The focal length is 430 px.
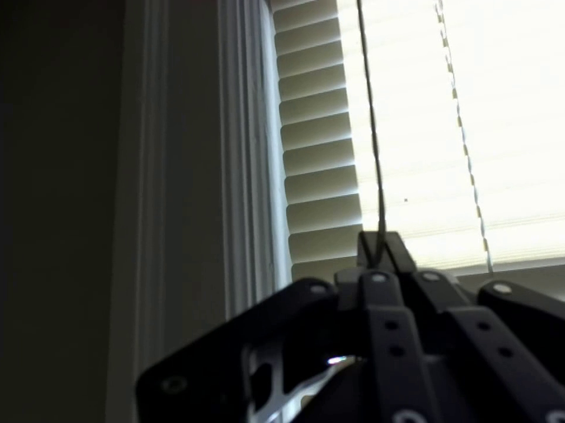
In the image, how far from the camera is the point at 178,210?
0.30m

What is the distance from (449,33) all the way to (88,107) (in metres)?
0.30

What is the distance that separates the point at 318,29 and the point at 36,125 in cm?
26.3

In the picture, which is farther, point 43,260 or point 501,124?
point 43,260

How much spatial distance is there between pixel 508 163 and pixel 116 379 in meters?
0.29

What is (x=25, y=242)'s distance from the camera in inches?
14.53

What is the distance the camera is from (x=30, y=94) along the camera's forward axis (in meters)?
0.41

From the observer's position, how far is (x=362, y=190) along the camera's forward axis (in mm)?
299

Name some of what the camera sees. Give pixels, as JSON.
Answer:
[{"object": "cord", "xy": [372, 111]}]

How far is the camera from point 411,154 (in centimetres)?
30.6

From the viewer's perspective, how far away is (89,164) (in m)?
0.37

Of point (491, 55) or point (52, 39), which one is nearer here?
point (491, 55)

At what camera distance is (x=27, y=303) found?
13.86 inches

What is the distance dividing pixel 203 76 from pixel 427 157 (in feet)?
0.57

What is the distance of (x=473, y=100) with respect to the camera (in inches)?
11.89

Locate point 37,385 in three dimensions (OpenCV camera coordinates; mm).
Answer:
(-183, 130, 329)

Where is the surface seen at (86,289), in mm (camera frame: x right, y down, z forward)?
(-151, 61, 339)

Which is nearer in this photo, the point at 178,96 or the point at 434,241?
the point at 434,241
